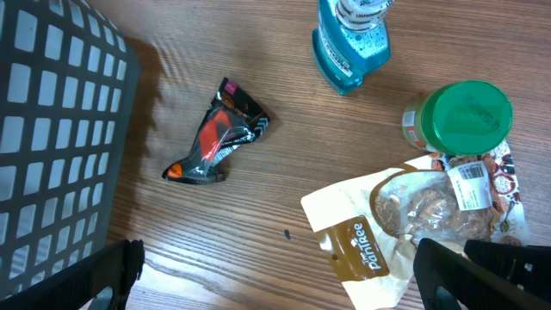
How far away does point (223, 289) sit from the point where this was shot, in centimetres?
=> 36.2 centimetres.
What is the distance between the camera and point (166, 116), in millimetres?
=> 355 millimetres.
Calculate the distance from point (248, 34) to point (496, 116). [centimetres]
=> 26.9 centimetres.
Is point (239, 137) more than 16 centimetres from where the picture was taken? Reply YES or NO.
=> YES.
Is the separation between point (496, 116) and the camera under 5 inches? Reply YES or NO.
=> NO.
